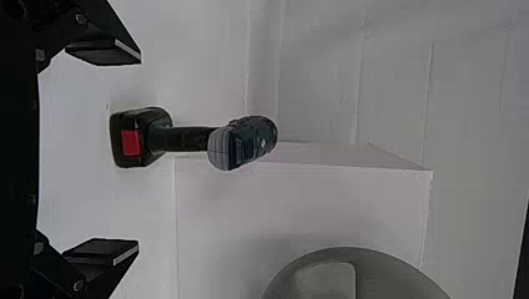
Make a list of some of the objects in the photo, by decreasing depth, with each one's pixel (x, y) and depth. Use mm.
1. white box: [236, 229]; 451 mm
2. gray rounded plastic object: [378, 275]; 335 mm
3. cordless drill: [139, 137]; 294 mm

